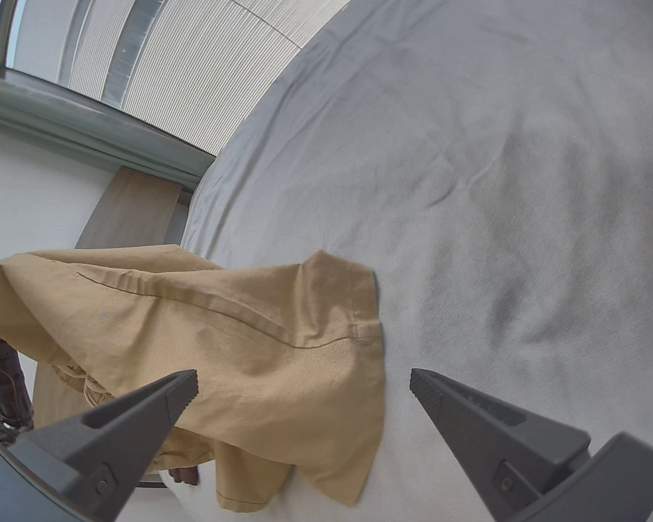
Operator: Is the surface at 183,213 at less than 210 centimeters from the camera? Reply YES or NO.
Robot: YES
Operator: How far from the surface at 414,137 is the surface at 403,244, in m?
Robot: roughly 0.112 meters
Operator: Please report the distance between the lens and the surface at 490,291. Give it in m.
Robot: roughly 0.130 meters
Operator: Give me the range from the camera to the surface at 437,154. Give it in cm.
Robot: roughly 18.3 centimeters
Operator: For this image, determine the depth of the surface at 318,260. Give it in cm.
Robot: roughly 20.6 centimeters
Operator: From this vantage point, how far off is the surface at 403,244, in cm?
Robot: roughly 18.7 centimeters
